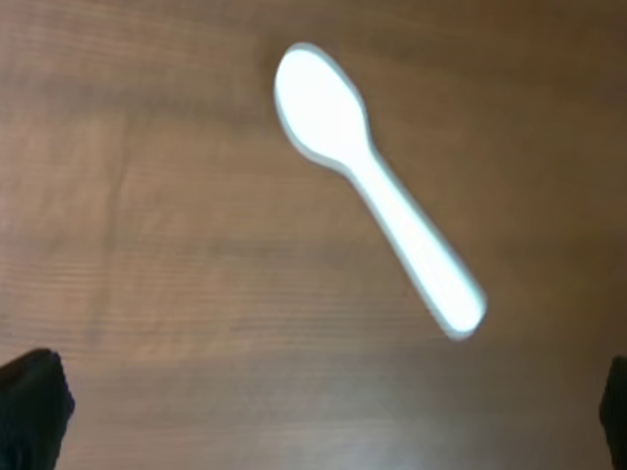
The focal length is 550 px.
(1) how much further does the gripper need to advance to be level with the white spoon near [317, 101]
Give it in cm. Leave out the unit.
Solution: 16.8
